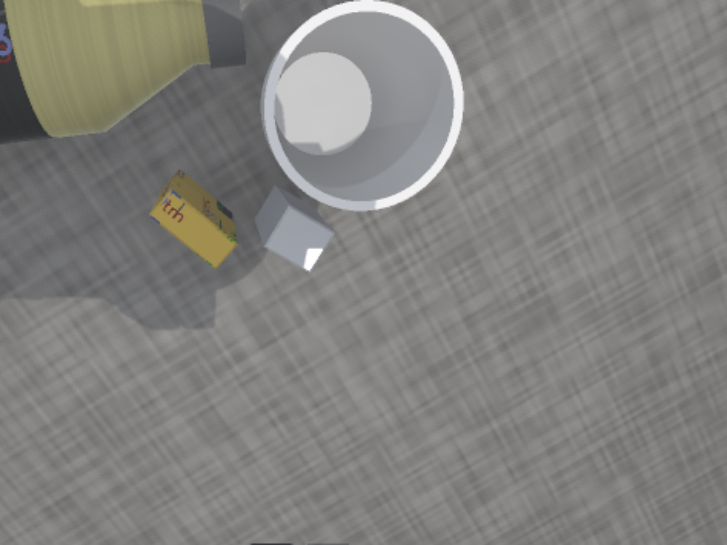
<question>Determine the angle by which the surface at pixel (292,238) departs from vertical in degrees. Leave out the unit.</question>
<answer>90</answer>
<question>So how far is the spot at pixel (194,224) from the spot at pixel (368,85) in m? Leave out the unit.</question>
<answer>0.109</answer>
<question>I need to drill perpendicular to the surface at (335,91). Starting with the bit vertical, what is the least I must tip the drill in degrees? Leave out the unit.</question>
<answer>0</answer>
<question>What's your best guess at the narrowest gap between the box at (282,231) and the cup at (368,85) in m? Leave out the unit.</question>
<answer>0.009</answer>
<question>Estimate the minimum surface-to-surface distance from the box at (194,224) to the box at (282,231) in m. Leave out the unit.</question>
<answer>0.010</answer>
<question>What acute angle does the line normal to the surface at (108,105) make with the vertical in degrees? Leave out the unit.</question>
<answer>59</answer>
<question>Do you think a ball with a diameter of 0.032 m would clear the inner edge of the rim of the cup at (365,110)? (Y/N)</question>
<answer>Y</answer>
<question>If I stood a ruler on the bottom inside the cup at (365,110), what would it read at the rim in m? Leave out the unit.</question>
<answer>0.085</answer>
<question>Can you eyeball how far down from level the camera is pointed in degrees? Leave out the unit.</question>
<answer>71</answer>
